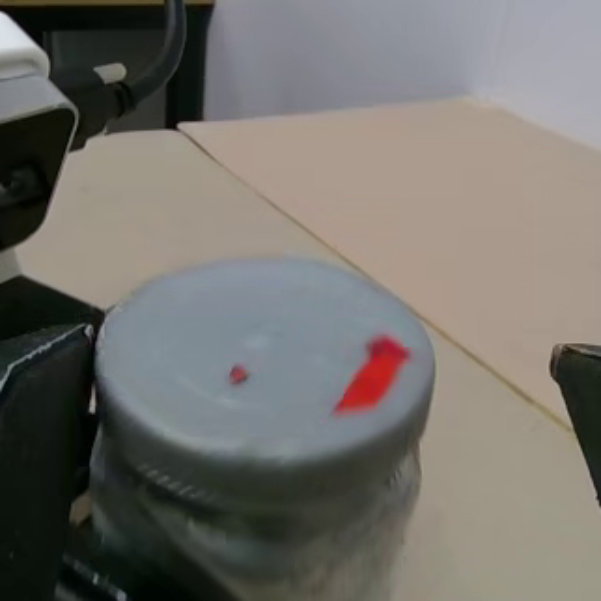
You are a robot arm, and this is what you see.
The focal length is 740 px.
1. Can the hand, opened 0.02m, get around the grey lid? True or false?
False
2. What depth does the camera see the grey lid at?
About 0.086m
